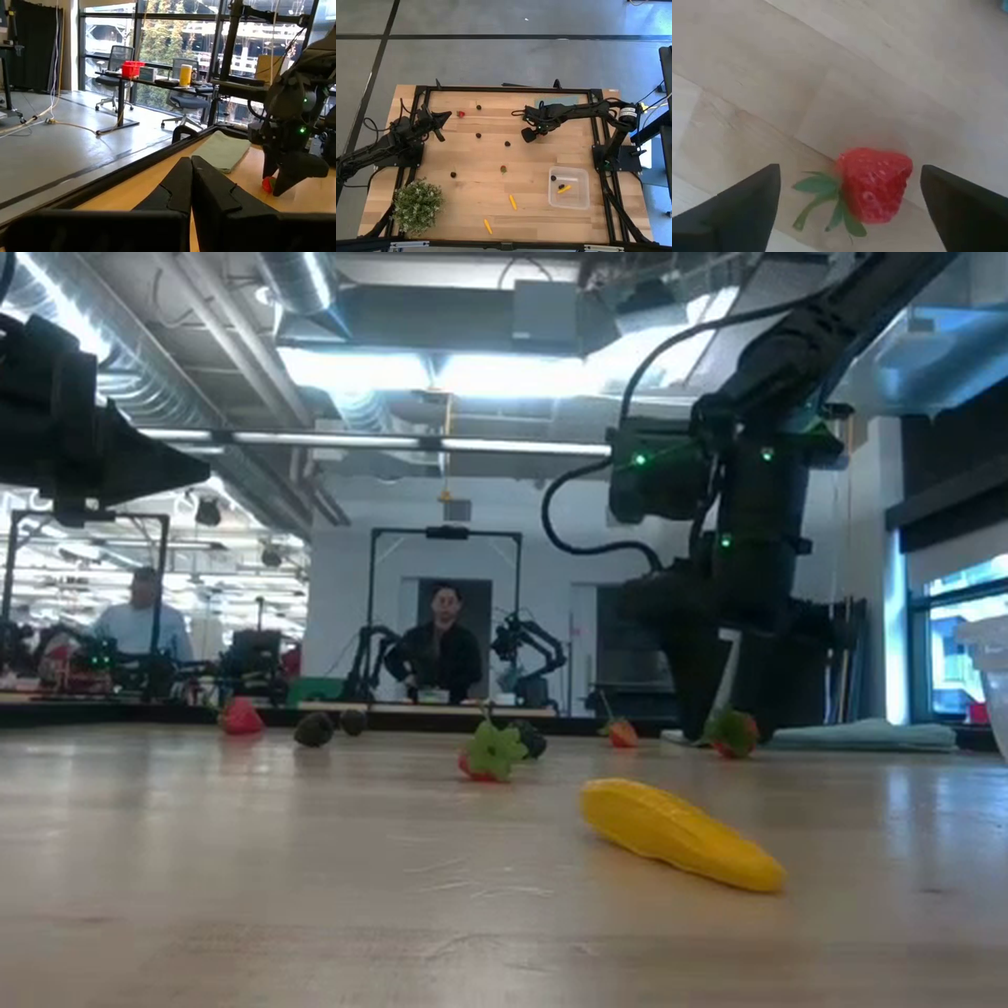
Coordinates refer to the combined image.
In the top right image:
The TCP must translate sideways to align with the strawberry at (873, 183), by 0.6 centimeters right.
